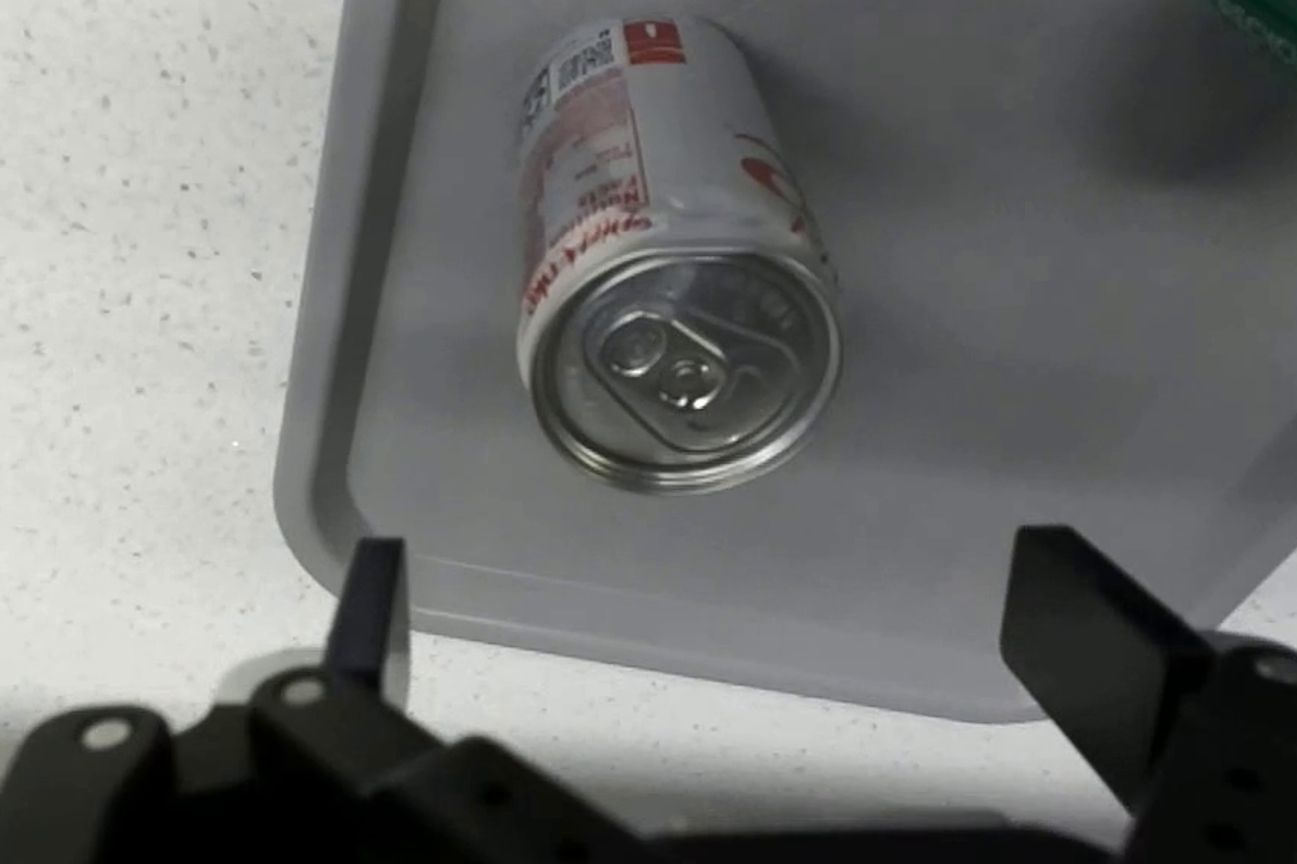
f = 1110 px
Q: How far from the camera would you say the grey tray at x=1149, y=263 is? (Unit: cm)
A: 29.1
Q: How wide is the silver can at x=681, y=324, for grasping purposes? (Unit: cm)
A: 5.1
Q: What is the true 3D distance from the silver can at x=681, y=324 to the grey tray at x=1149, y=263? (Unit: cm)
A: 18.1
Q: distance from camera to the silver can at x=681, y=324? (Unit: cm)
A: 18.0
